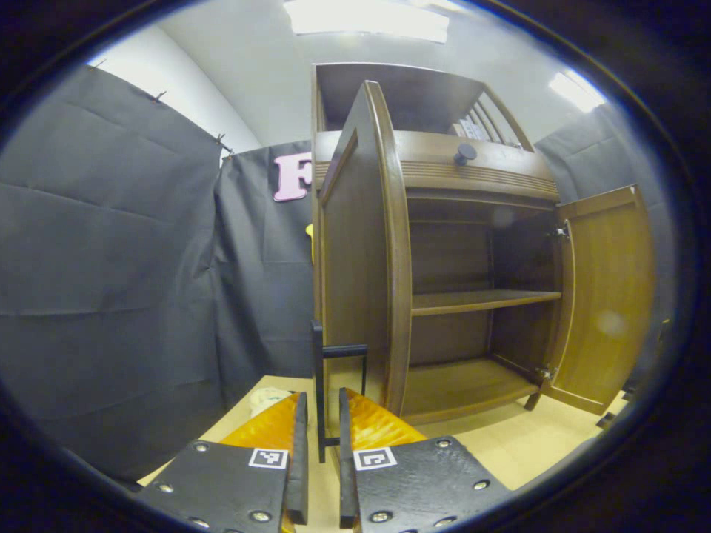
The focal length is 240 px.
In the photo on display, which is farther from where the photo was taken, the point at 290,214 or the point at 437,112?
the point at 290,214

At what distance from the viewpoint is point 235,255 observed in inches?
46.62

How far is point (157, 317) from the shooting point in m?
0.71

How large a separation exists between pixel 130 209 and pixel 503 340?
1609 millimetres

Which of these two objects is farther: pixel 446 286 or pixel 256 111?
pixel 256 111

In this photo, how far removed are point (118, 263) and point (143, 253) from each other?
0.473ft

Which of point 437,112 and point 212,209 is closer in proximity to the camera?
point 437,112

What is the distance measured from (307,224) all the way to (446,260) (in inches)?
31.97

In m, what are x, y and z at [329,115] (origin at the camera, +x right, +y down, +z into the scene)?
(-0.086, -0.796, 0.892)

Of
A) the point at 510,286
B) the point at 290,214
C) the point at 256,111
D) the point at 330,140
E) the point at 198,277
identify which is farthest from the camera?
the point at 256,111

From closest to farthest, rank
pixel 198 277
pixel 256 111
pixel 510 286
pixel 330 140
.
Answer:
pixel 330 140 < pixel 510 286 < pixel 198 277 < pixel 256 111

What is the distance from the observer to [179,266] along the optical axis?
2.950 ft

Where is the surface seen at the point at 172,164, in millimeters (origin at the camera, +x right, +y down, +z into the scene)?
(-934, -632, 862)

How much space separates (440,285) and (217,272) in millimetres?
1123

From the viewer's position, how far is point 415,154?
45.5 cm

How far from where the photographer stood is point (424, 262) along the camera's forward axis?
32.70 inches

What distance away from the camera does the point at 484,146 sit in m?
0.47

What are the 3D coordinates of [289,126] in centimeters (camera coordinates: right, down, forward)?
(-77.0, -207.7, 250.2)

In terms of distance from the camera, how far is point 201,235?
107.4cm

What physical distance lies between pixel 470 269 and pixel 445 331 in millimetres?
285

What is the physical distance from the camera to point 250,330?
1154 millimetres

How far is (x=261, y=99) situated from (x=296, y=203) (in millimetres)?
1990

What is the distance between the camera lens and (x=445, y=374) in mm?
664
